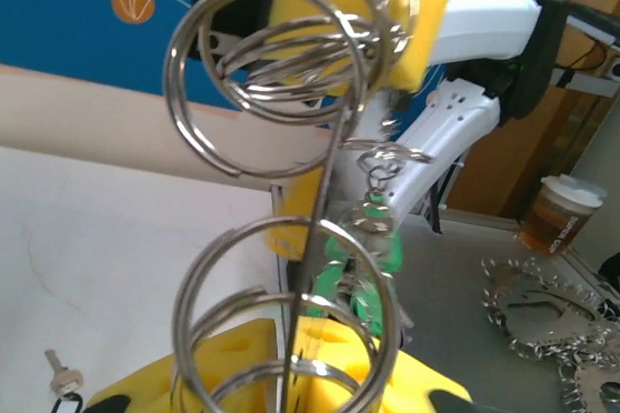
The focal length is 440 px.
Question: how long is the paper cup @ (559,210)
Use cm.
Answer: I'd guess 13.7 cm.

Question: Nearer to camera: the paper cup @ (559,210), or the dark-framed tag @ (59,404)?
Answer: Closer: the dark-framed tag

